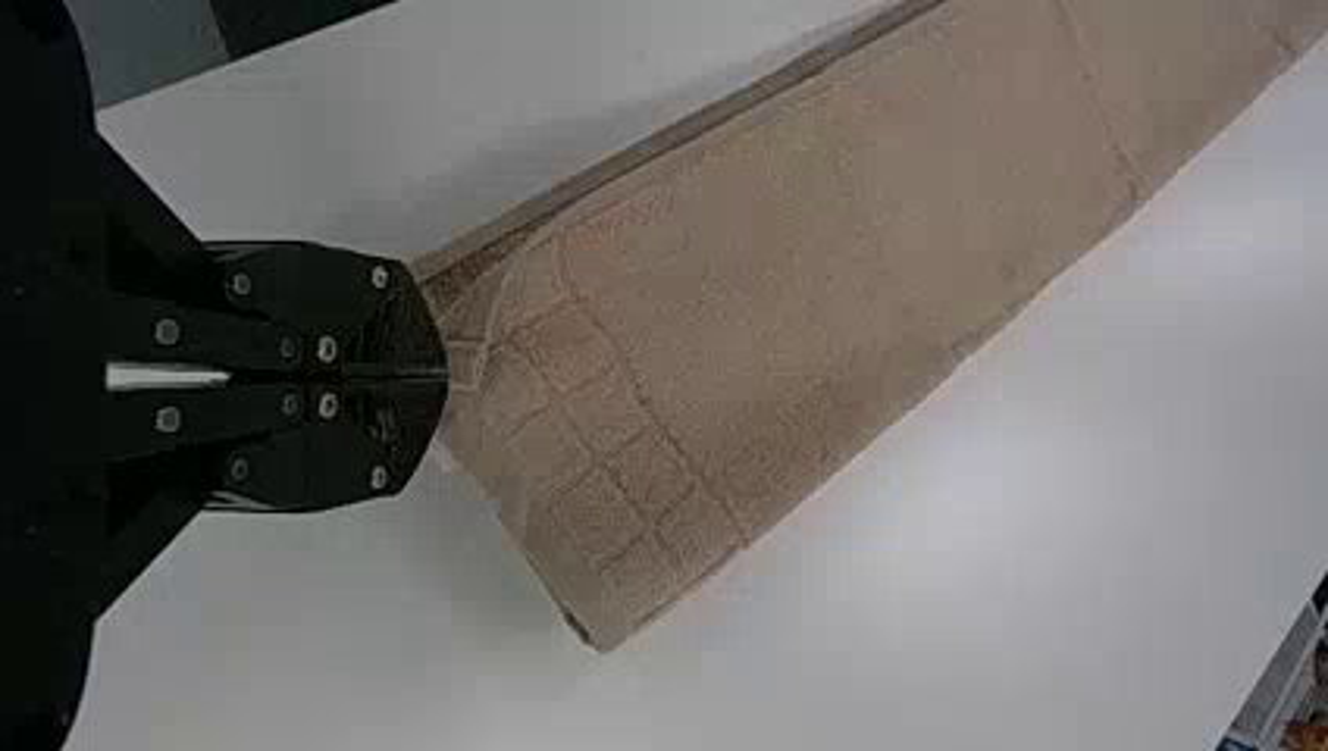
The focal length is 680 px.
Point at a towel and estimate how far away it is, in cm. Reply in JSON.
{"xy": [815, 283], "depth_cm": 30.9}
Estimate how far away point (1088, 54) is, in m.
0.400
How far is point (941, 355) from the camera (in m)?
0.339
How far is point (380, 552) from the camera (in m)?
0.237
